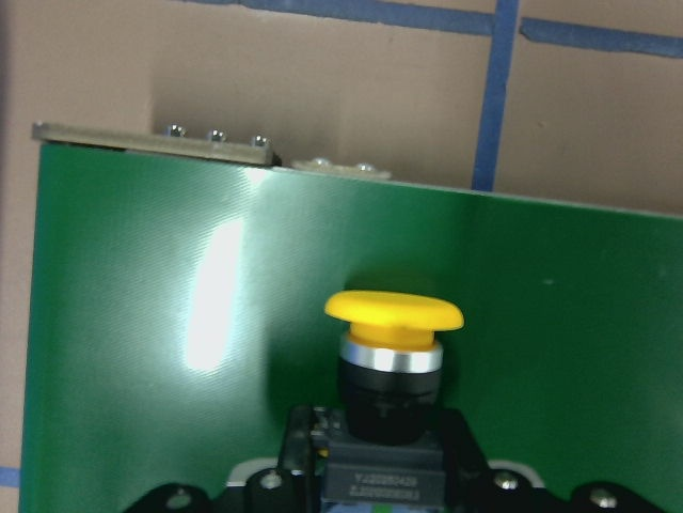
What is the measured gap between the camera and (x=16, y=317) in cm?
23.8

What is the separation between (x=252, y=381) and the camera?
170 mm

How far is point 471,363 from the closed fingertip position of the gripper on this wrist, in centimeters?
3.8

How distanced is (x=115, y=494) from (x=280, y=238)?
0.107 meters

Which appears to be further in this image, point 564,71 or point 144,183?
point 564,71

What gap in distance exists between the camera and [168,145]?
0.534 ft

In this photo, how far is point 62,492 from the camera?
0.172 meters

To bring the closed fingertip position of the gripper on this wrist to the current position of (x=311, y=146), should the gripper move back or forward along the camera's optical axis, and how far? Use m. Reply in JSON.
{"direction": "forward", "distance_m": 0.069}

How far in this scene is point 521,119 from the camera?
227 mm

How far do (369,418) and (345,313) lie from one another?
30 millimetres

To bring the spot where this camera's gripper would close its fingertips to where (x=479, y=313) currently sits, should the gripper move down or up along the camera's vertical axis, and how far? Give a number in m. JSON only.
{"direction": "up", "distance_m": 0.039}

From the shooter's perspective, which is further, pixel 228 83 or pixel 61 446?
pixel 228 83

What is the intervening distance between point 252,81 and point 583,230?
0.154 m

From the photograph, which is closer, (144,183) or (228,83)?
(144,183)

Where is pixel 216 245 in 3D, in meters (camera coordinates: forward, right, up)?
(0.166, -0.043, 0.004)

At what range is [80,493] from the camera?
0.565 feet

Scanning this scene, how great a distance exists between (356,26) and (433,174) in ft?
0.248

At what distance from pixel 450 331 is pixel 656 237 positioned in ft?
0.247

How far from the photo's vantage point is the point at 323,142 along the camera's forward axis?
0.750ft

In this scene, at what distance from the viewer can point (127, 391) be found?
0.170m

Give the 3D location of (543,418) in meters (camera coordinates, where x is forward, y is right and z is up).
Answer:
(0.170, 0.068, -0.055)

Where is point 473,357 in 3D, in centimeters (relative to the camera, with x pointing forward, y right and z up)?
(16.8, 4.4, -3.4)

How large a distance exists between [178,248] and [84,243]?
32 mm

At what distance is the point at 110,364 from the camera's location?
0.170 m

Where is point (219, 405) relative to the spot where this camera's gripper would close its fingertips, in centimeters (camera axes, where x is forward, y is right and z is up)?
(1.0, -5.5, 0.7)
